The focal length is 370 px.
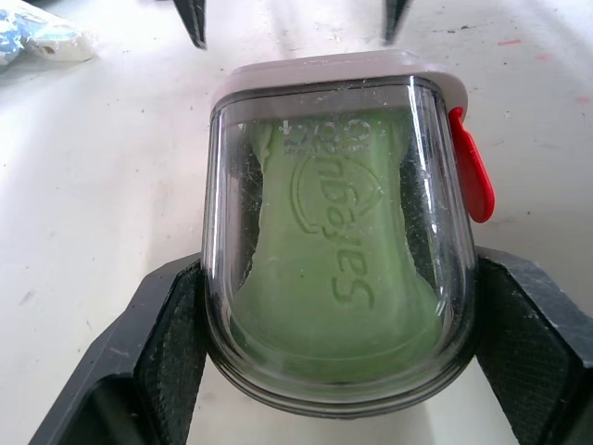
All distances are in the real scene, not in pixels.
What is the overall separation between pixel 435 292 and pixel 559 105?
14.1 cm

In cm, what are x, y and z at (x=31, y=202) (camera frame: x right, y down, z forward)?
(-13.6, -1.2, 18.4)

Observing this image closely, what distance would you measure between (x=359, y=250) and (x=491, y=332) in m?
0.034

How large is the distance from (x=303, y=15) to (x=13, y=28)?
17.9 centimetres

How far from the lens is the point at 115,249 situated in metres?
0.157

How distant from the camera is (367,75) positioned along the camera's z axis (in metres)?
0.090

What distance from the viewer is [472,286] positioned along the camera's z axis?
0.079 m

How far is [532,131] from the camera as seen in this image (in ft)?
0.515

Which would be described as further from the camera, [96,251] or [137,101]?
[137,101]

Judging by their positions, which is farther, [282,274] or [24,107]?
[24,107]

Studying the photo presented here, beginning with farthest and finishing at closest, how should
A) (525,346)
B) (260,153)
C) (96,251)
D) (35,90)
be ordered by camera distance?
(35,90), (96,251), (260,153), (525,346)

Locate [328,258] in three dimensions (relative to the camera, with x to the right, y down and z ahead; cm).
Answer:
(0.6, 0.7, 7.8)

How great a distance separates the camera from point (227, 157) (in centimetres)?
9.2

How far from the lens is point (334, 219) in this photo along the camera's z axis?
81 millimetres

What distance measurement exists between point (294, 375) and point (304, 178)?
0.139 ft

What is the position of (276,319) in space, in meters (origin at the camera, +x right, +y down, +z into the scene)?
(-0.005, 0.019, 0.077)

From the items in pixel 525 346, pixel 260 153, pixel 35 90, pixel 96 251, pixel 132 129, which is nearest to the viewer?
pixel 525 346

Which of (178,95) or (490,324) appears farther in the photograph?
(178,95)

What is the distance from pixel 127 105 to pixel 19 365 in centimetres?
14.9

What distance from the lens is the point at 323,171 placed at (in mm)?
84

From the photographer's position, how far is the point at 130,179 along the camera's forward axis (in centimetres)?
18.0

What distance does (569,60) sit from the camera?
17.7 centimetres

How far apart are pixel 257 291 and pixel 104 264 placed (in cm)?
10.5
